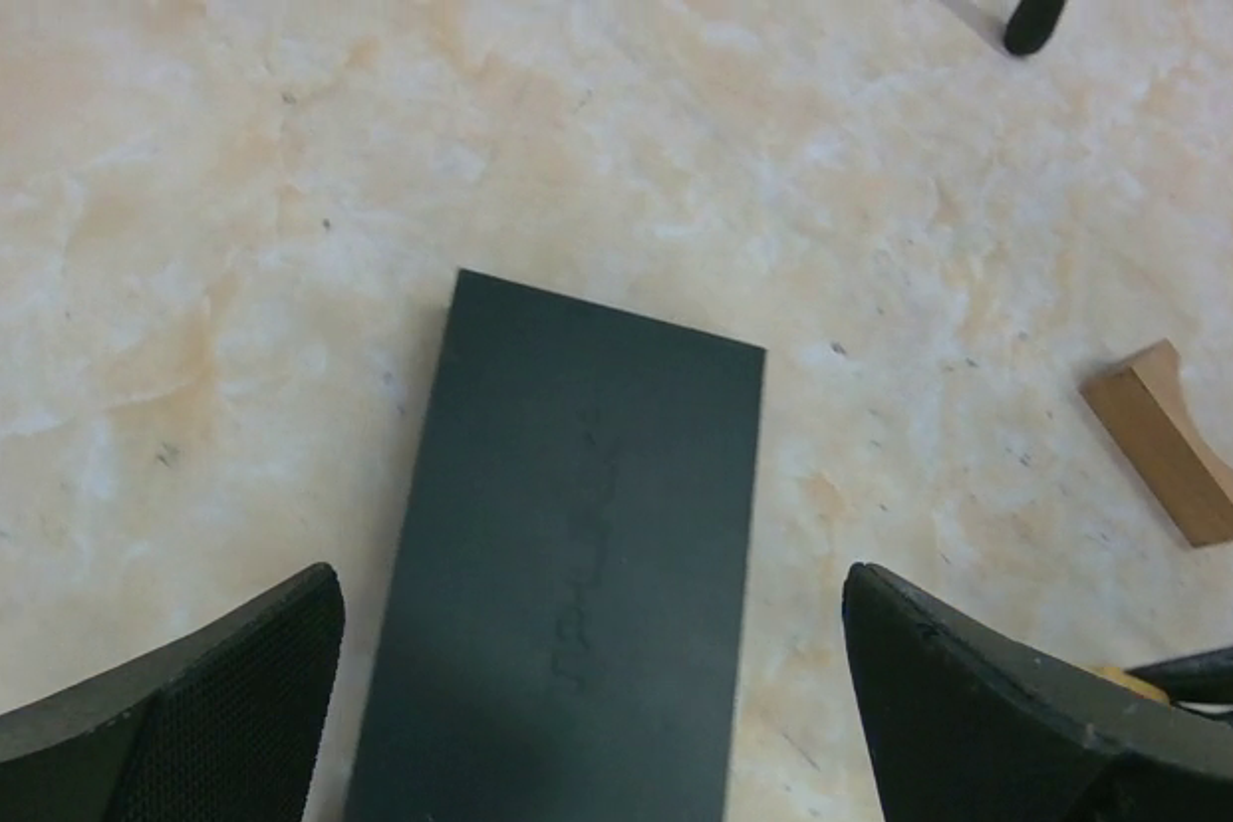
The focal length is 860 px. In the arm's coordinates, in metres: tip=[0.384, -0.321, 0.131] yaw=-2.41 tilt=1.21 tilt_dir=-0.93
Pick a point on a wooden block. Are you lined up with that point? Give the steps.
Wooden block: at (1220, 505)
Spot straight below the gripper: (521, 649)
Error right in the image ≈ 0.257 m
Error up in the image ≈ 0.061 m
Image right, in the arm's axes = (cos(yaw), sin(yaw)) = (cos(-2.41), sin(-2.41)) = (-0.744, -0.668)
Image up, in the arm's axes = (-sin(yaw), cos(yaw)) = (0.668, -0.744)
Move = error right × image right + error up × image up = 0.257 × (-0.744, -0.668) + 0.061 × (0.668, -0.744) = (-0.150, -0.217) m
Goal = tip + move = (0.384, -0.321) + (-0.150, -0.217) = (0.234, -0.538) m
Distance to move = √((-0.150)² + (-0.217)²) = 0.264 m
Lined up (within 0.02 m)? 0.264 ≥ 0.02, so no
